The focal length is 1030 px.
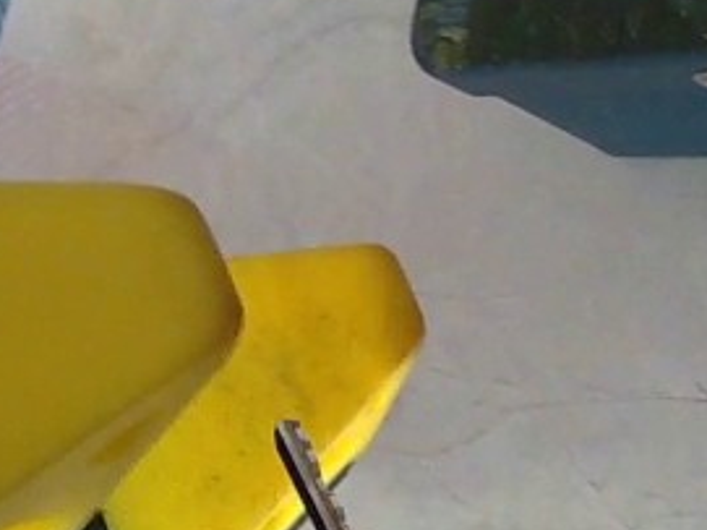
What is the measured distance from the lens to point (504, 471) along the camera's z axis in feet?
0.951

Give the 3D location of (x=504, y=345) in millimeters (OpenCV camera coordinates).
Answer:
(45, 24, 300)

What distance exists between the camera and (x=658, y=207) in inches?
10.64

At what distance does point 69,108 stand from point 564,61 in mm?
401

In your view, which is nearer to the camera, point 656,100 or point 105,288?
point 105,288

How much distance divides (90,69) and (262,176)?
0.184 m

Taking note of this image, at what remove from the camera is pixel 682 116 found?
22.7 centimetres

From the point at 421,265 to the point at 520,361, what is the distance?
55mm

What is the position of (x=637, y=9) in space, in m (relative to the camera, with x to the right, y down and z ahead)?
(0.055, -0.050, 0.196)

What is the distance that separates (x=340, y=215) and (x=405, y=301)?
229mm

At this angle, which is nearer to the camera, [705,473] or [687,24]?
[687,24]

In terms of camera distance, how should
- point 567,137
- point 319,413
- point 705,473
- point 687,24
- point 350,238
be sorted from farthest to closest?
point 350,238
point 567,137
point 705,473
point 687,24
point 319,413

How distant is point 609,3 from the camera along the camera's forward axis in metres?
0.202

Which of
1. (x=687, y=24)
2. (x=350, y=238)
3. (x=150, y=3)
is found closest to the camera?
(x=687, y=24)

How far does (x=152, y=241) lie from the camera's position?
84mm

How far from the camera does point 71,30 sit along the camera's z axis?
1.891 feet

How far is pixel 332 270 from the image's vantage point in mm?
142

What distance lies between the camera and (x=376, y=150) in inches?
14.24

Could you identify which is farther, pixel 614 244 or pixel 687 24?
pixel 614 244

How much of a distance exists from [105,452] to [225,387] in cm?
6.6

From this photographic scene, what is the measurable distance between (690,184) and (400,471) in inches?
4.96

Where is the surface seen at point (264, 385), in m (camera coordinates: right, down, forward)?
(-0.012, 0.017, 0.144)

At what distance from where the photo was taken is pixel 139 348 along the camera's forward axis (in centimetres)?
8.0
